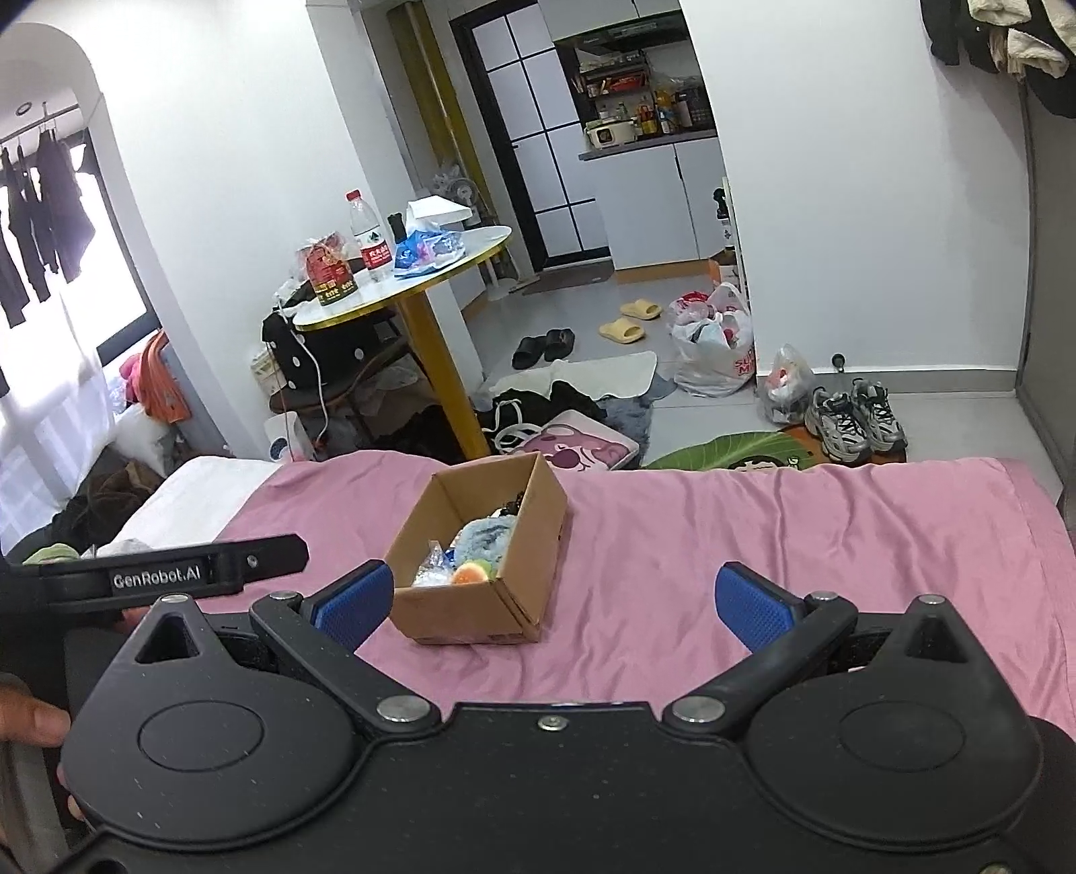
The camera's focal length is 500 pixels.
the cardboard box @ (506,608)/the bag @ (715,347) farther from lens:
bag
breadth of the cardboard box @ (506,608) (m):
0.180
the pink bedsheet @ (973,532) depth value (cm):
35.9
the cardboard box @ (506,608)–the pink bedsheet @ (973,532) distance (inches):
18.2
